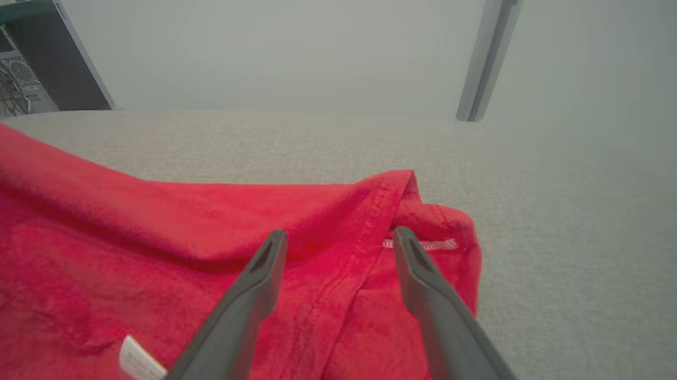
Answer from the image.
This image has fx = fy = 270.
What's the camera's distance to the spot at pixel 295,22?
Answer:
About 58.0 cm from the camera.
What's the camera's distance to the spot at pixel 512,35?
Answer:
About 52.6 cm from the camera.
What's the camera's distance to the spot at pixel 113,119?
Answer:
About 40.2 cm from the camera.
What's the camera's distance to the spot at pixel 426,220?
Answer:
About 17.5 cm from the camera.
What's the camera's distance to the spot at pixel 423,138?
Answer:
About 31.4 cm from the camera.
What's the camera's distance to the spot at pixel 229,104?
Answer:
About 71.1 cm from the camera.
